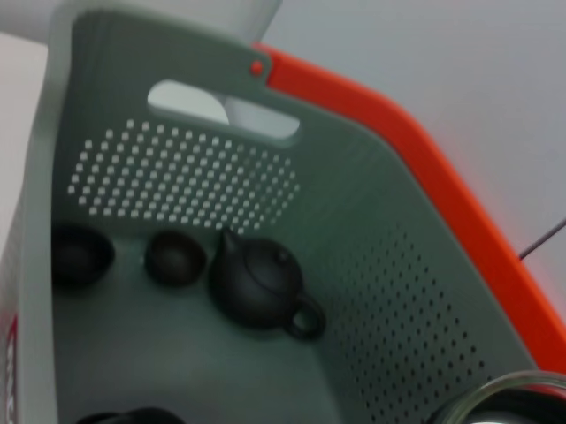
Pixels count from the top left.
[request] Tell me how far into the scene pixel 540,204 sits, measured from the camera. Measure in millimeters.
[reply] About 332 millimeters
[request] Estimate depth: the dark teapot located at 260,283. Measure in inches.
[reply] About 16.4 inches
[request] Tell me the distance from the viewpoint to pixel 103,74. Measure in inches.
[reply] About 12.3 inches
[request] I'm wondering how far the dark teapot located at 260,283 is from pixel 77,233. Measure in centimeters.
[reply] About 13.9 centimeters
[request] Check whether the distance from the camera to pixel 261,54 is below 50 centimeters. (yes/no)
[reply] Yes
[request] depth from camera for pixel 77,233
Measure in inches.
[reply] About 15.2 inches
